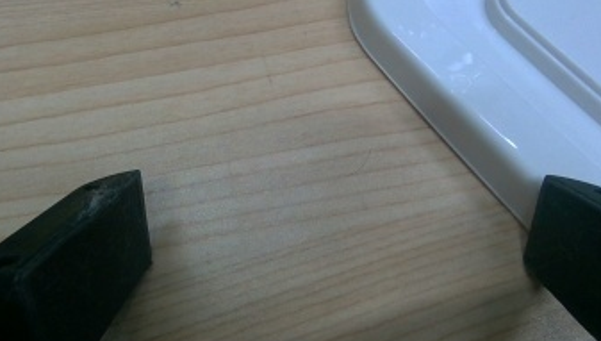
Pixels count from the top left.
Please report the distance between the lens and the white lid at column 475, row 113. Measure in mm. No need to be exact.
The camera is 100 mm from the white lid at column 475, row 113.
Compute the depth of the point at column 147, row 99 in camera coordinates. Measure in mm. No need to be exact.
117 mm, roughly.
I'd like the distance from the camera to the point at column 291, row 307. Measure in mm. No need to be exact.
Around 92 mm.
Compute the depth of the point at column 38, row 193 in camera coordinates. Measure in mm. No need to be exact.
It's roughly 104 mm from the lens.
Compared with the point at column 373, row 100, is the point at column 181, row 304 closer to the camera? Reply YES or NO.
YES
